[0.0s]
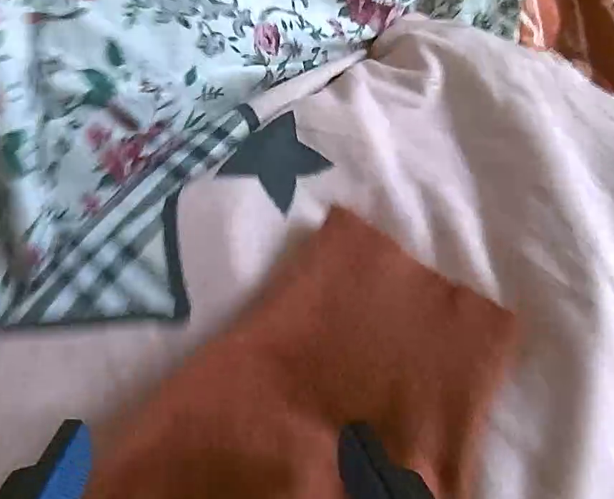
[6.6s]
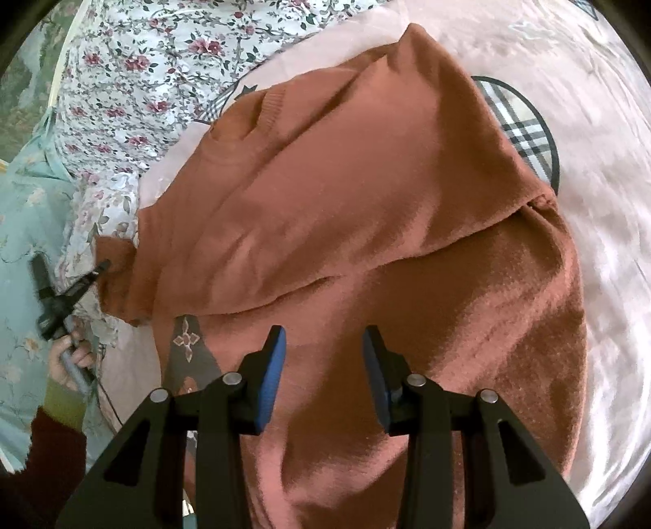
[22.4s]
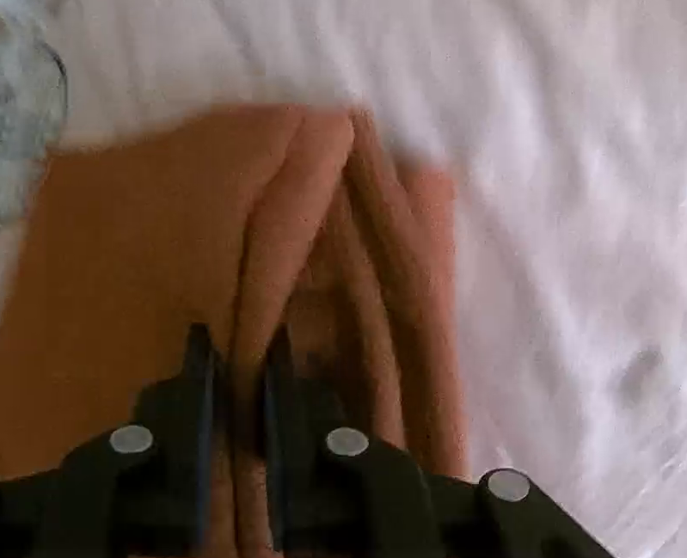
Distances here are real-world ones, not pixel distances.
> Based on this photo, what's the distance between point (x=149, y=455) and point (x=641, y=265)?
Straight line: 15.2 cm.
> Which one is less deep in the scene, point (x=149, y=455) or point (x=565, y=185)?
It's point (x=149, y=455).
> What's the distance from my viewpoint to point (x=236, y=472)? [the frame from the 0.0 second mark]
Around 10.4 cm.
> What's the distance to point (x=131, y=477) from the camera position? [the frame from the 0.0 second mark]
Its depth is about 9.8 cm.
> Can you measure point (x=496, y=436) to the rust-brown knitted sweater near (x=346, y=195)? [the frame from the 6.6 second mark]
That's roughly 17.8 cm.
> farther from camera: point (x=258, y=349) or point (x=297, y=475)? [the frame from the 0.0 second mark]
The farther one is point (x=258, y=349).
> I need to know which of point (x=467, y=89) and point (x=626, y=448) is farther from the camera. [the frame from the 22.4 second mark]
Probably point (x=467, y=89).
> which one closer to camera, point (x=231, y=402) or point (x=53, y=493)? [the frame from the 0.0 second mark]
I'd say point (x=53, y=493).
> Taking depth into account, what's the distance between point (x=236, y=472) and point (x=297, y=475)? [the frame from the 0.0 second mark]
About 1.6 cm, straight-line.
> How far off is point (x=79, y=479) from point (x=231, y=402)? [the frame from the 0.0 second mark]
Approximately 4.8 cm.
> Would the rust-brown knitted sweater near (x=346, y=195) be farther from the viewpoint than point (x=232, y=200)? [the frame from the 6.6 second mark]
No.
